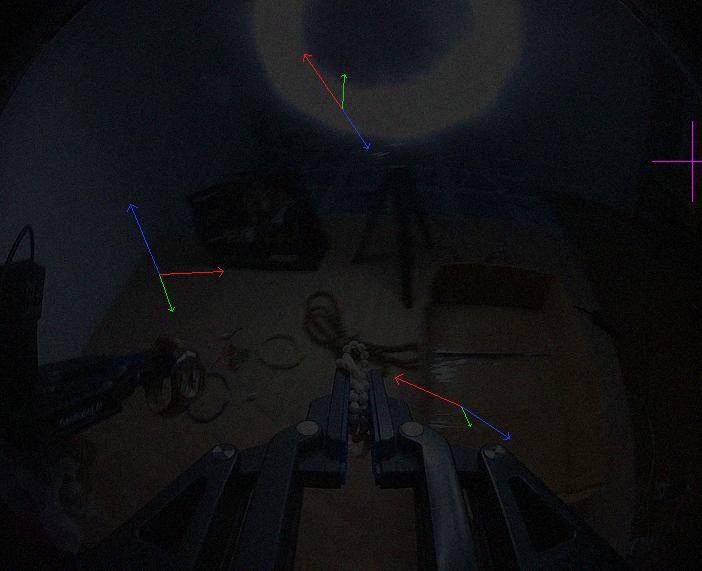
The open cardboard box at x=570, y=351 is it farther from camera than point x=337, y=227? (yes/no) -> no
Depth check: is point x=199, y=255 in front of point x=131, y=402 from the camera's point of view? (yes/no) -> no
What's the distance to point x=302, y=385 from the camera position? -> about 29cm
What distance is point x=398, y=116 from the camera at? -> about 22cm
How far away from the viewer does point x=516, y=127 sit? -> about 106cm
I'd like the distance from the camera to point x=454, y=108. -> about 20cm
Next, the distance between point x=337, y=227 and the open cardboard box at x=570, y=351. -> about 44cm
